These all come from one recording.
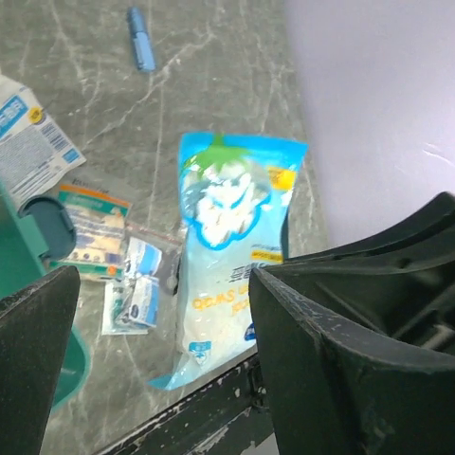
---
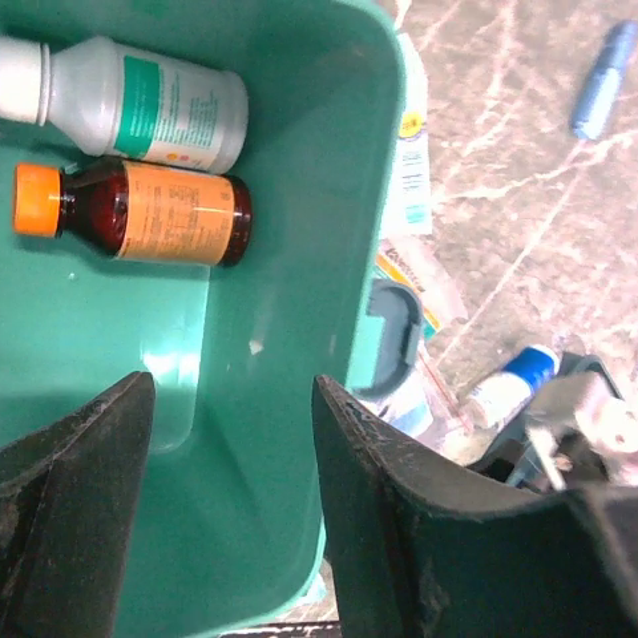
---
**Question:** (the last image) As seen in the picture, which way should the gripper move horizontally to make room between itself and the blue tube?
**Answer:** left

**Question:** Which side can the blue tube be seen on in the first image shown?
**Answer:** left

